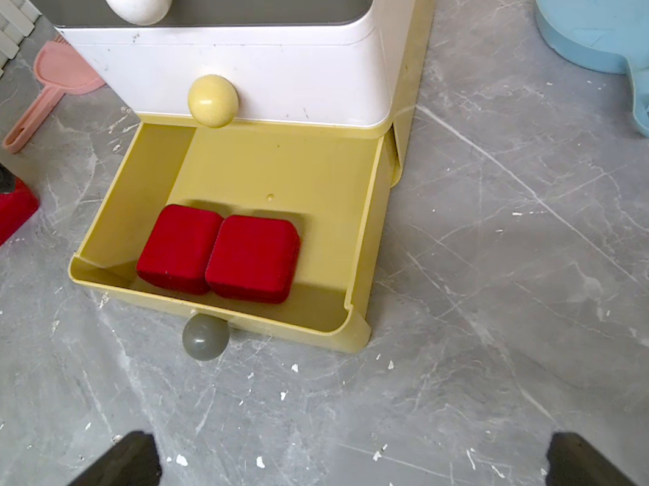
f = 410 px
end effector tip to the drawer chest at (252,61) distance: 19 centimeters.
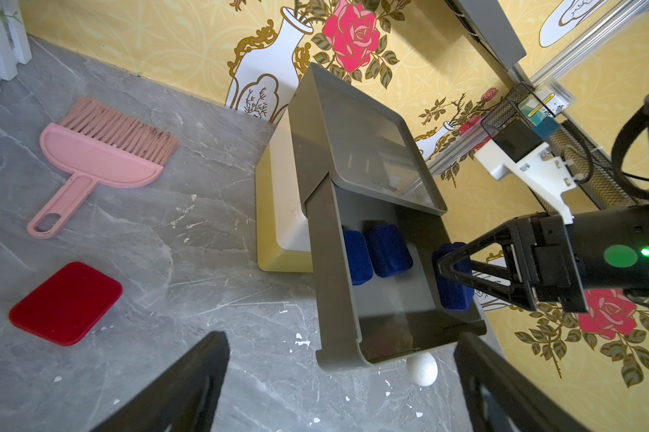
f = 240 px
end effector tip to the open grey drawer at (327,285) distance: 12 centimeters.
